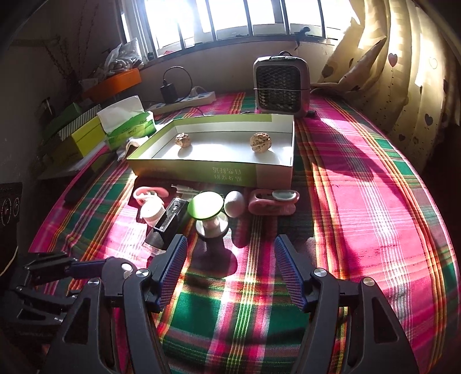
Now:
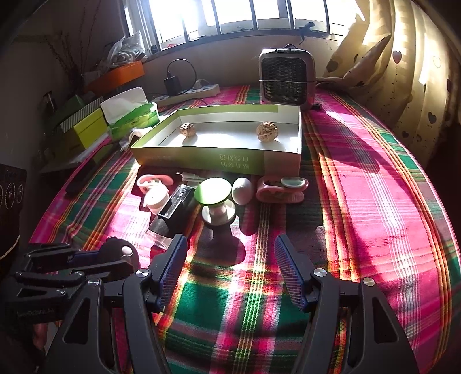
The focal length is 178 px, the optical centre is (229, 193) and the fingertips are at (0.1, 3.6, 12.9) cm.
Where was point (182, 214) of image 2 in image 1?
[177, 227]
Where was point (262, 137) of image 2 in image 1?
[256, 148]
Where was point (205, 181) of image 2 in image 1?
[198, 196]
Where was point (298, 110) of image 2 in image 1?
[291, 119]
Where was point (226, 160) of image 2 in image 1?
[219, 173]
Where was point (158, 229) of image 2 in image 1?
[153, 242]
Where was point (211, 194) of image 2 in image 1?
[204, 209]
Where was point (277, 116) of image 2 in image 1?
[271, 126]
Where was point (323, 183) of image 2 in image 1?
[316, 194]
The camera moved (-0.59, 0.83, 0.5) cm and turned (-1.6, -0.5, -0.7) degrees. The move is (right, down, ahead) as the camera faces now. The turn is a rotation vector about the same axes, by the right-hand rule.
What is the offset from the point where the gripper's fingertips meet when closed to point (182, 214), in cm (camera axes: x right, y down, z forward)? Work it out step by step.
Match in image 1: (177, 227)
Lens distortion: small
Corrected for the turn = (177, 227) rotated by (1.6, 0.5, 0.7) degrees = (179, 221)
Disparity in y = 221 − 214 = 7 px, too small to triangulate
Depth by eye ≈ 16.1 cm
Right of the camera = (x − centre x) × depth ÷ focal length = (182 − 229) × 16.1 ÷ 178 = -4.3 cm
Down from the camera = (y − centre y) × depth ÷ focal length = (214 − 193) × 16.1 ÷ 178 = 1.9 cm
From the fingertips = (right, down, depth) − fingertips = (-4.3, 1.9, 16.1) − (0.1, 3.6, 12.9) = (-4.4, -1.7, 3.2) cm
Would closing now pinch that exact spot? no
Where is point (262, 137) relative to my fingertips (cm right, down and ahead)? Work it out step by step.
Match in image 1: (256, 148)
Lens distortion: small
Corrected for the turn = (256, 148) rotated by (1.6, 0.5, 0.7) degrees = (258, 143)
Disparity in y = 143 − 137 = 6 px, too small to triangulate
Depth by eye ≈ 23.5 cm
Right of the camera ≈ 4.7 cm
Down from the camera ≈ -7.7 cm
From the fingertips = (right, down, depth) − fingertips = (4.7, -7.7, 23.5) − (0.1, 3.6, 12.9) = (4.6, -11.3, 10.6) cm
Would closing now pinch that exact spot? no
